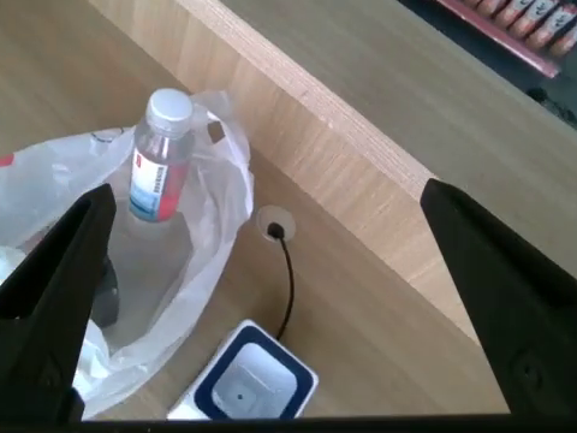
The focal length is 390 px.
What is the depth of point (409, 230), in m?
0.484
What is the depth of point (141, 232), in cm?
46.5
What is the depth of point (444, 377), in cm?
50.2
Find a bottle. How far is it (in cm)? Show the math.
Pixel: (162, 136)
Opposite edges: (133, 154), (189, 157)
Span in the image = sqrt((189 - 133)^2 + (157 - 154)^2) = 56 px
True span ≈ 5.2 cm
Distance = focal length * true span / span in the image = 390 * 5.2 / 56 = 36.2 cm
